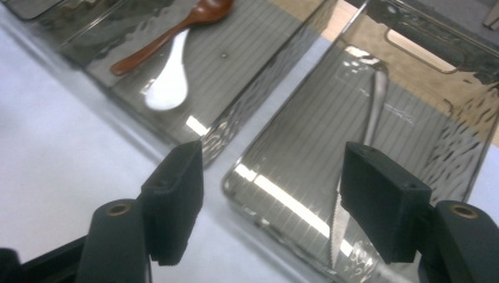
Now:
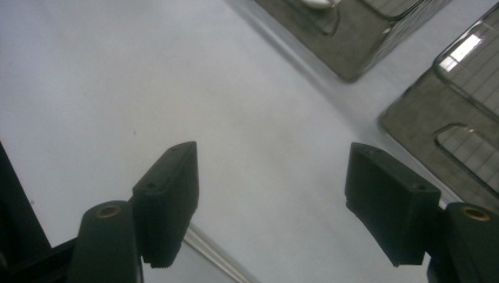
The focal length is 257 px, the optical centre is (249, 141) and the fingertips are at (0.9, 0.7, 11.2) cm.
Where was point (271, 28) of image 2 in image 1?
[133, 129]
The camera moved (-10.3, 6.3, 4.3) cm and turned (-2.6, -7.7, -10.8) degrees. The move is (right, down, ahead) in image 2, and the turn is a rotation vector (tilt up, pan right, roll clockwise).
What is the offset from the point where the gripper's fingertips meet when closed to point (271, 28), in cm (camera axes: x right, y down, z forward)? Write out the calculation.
Match in image 1: (133, 129)
Lens distortion: small
Without the rotation = (133, 129) rotated by (2.6, 7.7, 10.8) degrees = (177, 101)
Parallax in x = 177 - 271 = -94 px
Pixels from centre = 177 - 249 = -72 px
Depth = (focal length * move right - pixels from centre * move ahead) / parallax = (257 * (-10.3) - (-72) * 4.3) / (-94) = (-2647.1 - (-309.6)) / (-94) = -2337.5 / (-94) = 24.9 cm
Right of the camera = (x - centre x) * depth / focal length = (271 - 249) * 24.9 / 257 = 2.1 cm
Down from the camera = (y - centre y) * depth / focal length = (28 - 141) * 24.9 / 257 = -10.9 cm
Offset = (right, down, depth) - fingertips = (2.1, -10.9, 24.9) - (0.9, 0.7, 11.2) = (1.2, -11.6, 13.7) cm
Would the fingertips close on that exact spot? no
